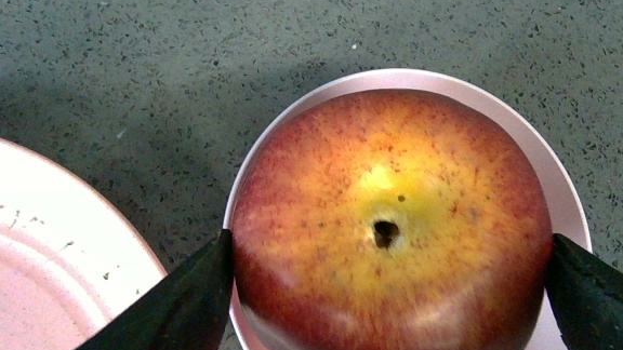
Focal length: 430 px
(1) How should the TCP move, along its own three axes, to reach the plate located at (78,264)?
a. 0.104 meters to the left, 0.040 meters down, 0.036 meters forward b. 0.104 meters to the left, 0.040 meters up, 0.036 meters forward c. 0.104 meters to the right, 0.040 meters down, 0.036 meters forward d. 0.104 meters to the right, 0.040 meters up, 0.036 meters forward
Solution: a
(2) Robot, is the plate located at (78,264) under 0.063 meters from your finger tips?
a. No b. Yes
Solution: a
